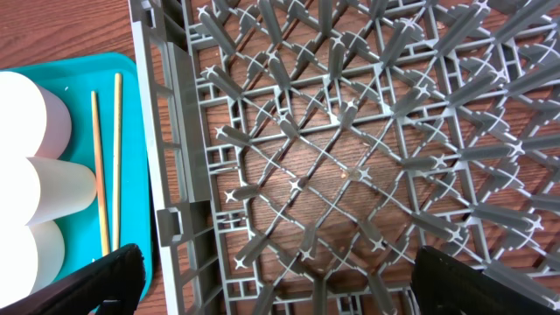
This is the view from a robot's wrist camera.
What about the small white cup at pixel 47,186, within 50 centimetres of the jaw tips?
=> Yes
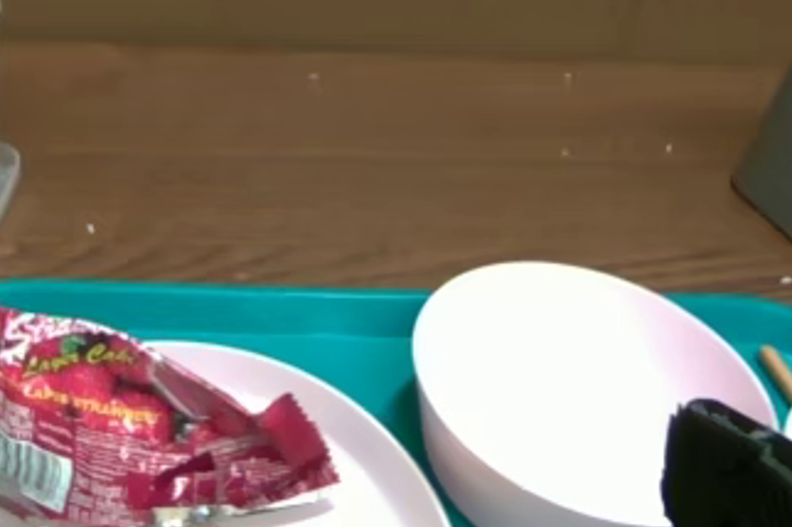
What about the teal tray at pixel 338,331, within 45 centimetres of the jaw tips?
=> Yes
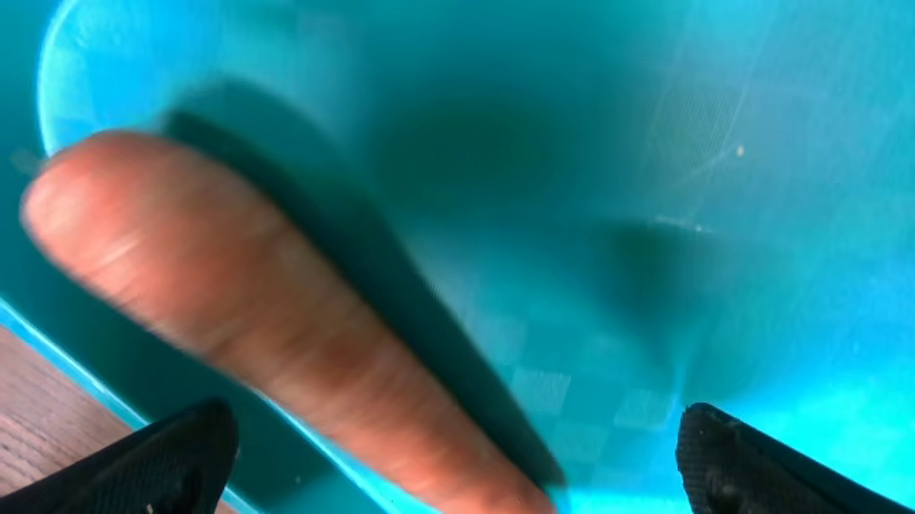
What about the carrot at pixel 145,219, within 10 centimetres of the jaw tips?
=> Yes
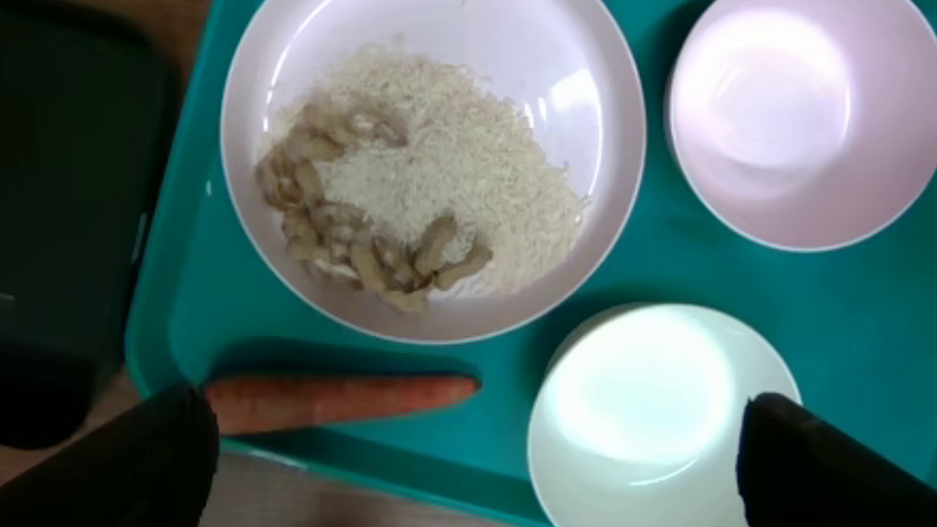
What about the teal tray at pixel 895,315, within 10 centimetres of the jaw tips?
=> No
